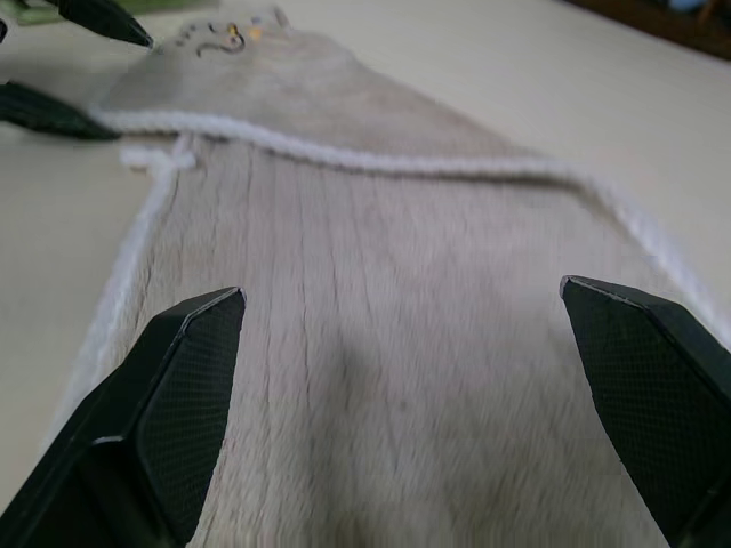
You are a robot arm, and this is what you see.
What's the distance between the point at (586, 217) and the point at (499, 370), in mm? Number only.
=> 100
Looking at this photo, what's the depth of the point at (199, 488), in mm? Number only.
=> 72
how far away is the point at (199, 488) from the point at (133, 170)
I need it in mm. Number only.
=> 193
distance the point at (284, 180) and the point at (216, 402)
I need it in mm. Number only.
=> 151
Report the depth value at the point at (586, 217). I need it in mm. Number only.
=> 200
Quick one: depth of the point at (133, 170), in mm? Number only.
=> 222
